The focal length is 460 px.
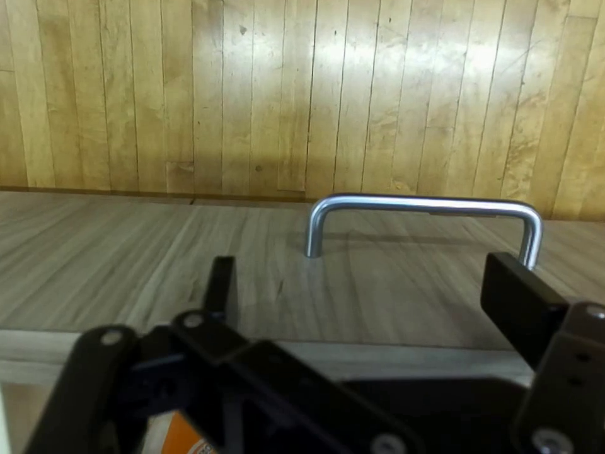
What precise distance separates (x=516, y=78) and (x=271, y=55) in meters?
0.458

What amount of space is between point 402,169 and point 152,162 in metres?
0.498

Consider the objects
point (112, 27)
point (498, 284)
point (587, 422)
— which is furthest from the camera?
point (112, 27)

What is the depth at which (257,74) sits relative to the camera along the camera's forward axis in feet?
2.851

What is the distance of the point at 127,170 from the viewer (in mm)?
910

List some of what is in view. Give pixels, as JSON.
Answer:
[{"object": "metal drawer handle", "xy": [423, 202]}]

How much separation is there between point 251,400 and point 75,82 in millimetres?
936

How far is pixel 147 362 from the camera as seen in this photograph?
108 mm

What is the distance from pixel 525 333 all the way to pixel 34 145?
3.222 ft

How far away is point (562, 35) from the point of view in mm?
873

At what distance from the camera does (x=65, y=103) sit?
2.859ft

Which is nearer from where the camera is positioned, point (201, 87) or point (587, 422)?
point (587, 422)

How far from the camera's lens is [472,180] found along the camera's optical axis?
3.088 feet

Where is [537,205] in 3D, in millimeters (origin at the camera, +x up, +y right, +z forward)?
(44, 469, 960)

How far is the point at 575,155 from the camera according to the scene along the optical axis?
935 millimetres

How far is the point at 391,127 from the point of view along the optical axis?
0.907 metres

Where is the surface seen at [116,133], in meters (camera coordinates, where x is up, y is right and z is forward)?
(0.184, -0.368, 0.890)

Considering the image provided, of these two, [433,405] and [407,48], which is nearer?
[433,405]
